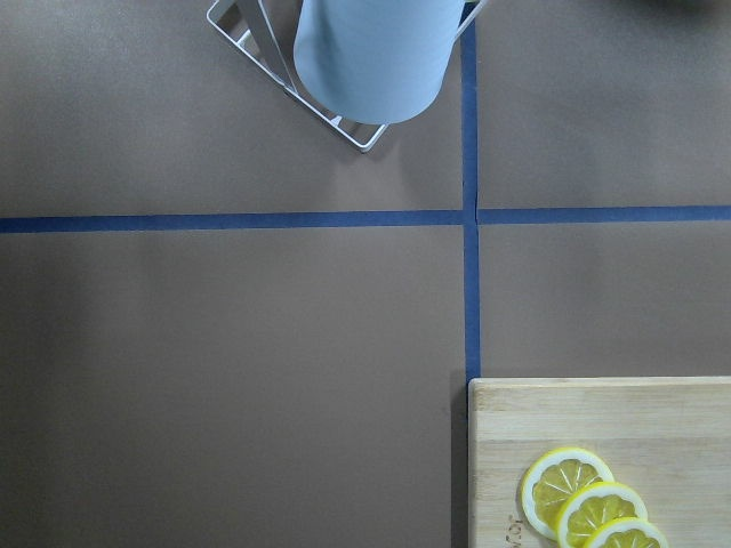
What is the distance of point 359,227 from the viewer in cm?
35.0

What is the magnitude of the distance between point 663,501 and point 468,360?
0.150 metres

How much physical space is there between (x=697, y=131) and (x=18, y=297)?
463 mm

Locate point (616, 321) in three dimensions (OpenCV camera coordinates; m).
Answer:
(0.166, 0.030, 0.351)

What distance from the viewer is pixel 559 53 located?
0.348m

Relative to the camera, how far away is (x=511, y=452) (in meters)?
0.336

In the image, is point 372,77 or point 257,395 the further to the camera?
point 257,395

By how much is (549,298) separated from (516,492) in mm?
126

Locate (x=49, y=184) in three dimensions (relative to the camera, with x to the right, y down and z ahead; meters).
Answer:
(-0.209, -0.061, 0.350)

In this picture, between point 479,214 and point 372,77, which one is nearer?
point 372,77

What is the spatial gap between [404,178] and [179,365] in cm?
19.4

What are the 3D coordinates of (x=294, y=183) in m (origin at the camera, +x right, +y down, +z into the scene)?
(-0.047, -0.062, 0.350)

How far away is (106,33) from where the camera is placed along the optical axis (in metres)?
0.349

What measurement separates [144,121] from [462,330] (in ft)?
0.824

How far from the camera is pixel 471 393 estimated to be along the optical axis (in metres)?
0.341

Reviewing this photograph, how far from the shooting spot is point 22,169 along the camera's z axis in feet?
1.149

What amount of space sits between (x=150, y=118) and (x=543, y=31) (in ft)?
0.870

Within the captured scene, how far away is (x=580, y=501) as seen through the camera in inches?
12.86

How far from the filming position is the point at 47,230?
0.351 meters

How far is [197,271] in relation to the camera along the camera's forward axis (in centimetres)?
35.1

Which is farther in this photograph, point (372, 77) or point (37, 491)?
point (37, 491)
